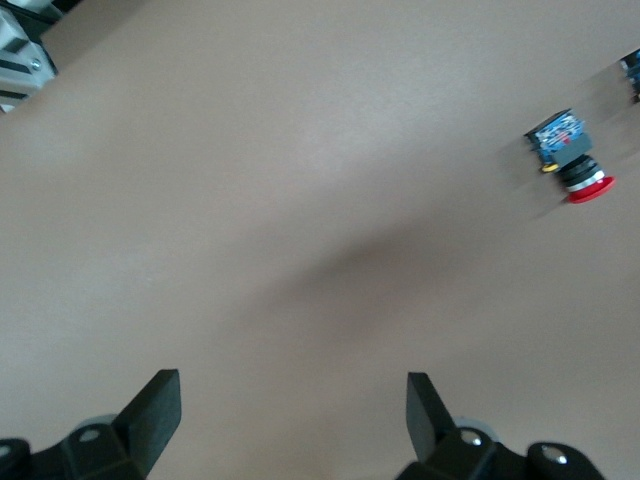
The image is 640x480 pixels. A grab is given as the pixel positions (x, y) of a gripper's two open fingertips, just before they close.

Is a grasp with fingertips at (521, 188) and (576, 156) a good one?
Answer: No

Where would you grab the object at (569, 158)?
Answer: [[530, 175], [593, 141]]

